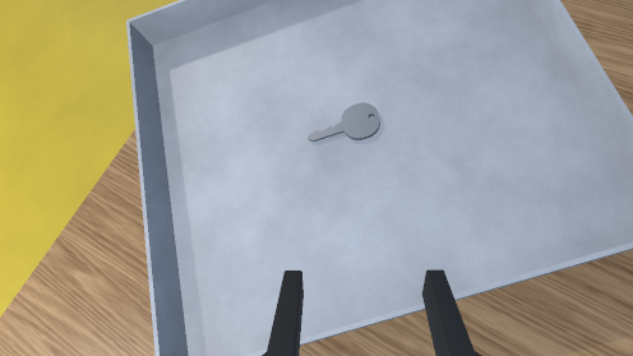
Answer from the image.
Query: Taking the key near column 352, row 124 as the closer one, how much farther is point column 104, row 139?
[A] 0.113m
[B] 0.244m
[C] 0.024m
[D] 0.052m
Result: [D]
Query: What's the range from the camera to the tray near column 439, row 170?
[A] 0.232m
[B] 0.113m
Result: [A]
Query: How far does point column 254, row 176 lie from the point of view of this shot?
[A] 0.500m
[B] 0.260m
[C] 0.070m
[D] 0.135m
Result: [B]
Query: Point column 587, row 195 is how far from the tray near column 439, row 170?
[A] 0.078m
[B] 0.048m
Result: [A]
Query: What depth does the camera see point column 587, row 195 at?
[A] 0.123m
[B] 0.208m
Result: [B]
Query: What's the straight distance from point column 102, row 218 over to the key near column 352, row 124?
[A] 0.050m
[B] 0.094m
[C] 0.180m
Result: [C]
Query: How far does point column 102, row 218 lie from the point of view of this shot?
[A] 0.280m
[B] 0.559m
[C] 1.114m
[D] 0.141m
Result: [A]
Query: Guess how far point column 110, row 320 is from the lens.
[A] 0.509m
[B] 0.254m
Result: [B]
